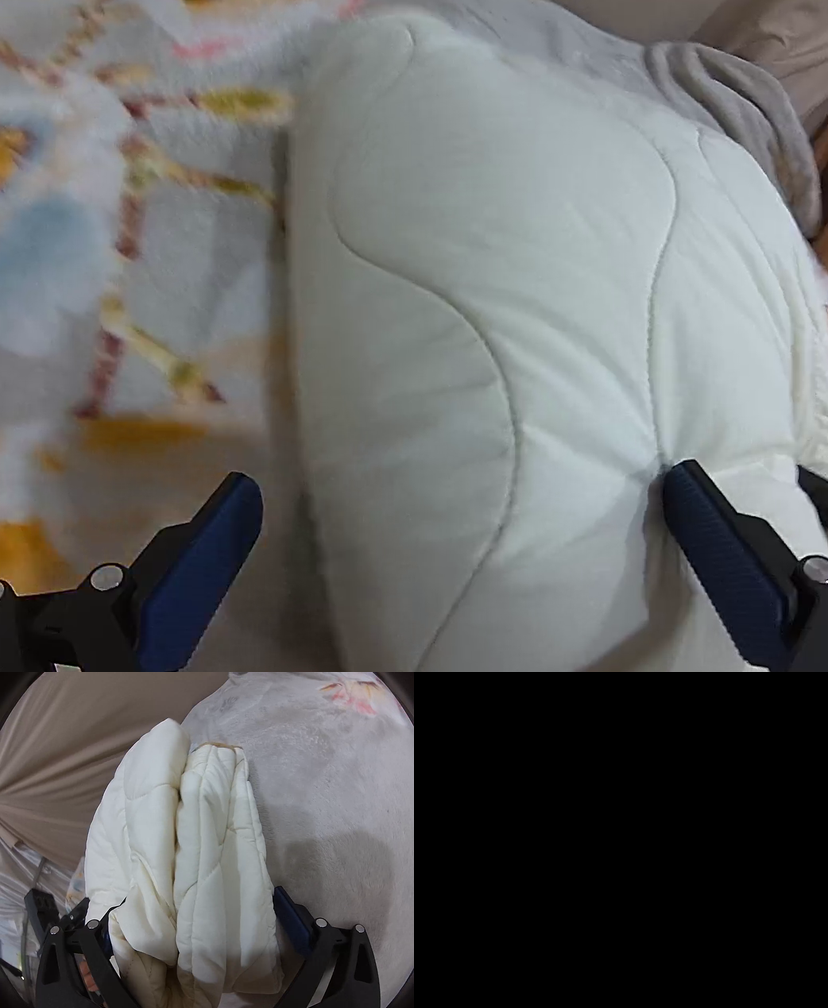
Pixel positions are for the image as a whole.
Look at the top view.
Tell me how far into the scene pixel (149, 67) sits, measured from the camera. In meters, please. about 0.214 m
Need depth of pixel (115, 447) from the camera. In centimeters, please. about 13.7 cm
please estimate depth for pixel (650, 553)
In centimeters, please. about 9.4 cm
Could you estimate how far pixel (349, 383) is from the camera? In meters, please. about 0.117 m
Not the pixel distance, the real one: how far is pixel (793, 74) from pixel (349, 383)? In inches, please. about 27.4 in
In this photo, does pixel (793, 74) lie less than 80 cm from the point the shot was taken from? yes
